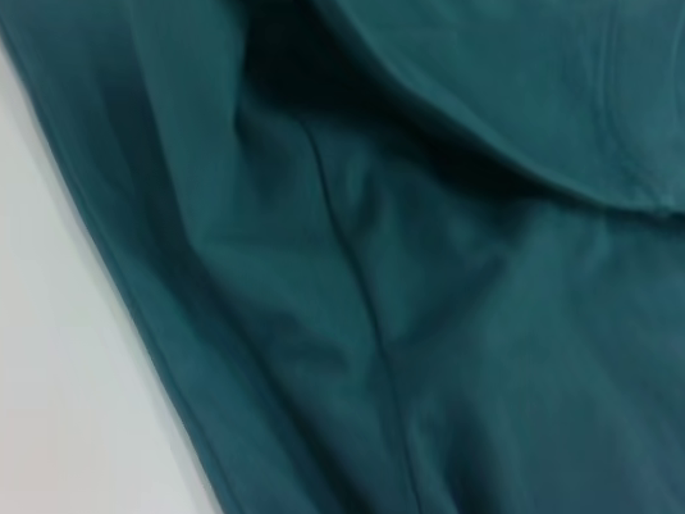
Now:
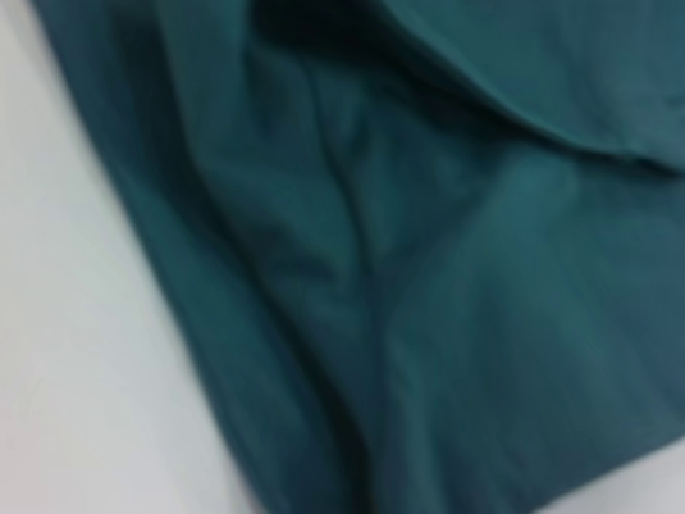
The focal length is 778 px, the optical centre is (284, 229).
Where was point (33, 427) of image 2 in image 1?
out of view
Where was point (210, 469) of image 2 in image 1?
out of view
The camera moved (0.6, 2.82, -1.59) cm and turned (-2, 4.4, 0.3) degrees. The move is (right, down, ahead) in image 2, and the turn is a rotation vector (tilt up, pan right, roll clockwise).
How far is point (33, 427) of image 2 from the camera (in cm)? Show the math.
In image 1: out of view, so can't triangulate
Depth by eye ≈ 19.4 cm
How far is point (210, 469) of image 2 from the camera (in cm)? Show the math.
In image 1: out of view, so can't triangulate
Depth by eye ≈ 20.1 cm
